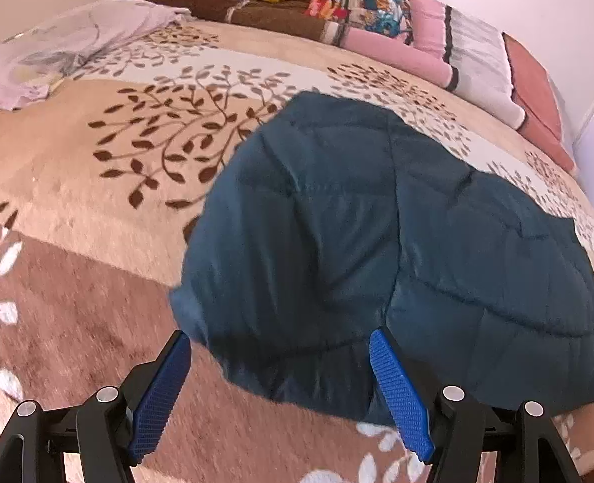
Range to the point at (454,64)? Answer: 90.1 centimeters
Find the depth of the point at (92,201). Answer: 24.3 centimeters
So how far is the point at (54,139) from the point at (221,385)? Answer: 36.1 centimeters
